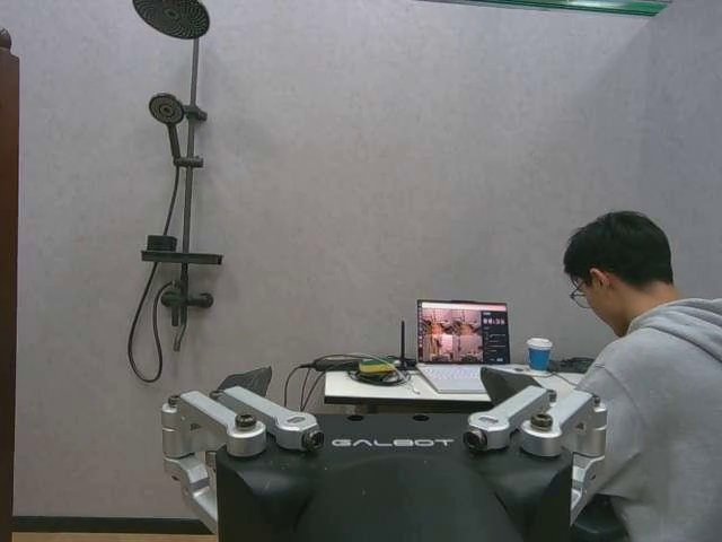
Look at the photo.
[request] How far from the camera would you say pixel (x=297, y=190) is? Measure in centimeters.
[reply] 173.6 cm
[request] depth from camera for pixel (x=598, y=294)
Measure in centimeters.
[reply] 91.7 cm
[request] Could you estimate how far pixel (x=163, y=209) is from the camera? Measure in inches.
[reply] 67.3 in
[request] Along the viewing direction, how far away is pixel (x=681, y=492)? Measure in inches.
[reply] 27.0 in
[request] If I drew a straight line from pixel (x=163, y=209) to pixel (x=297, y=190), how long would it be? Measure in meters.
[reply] 0.526 m
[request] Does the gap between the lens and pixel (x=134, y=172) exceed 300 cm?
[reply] no
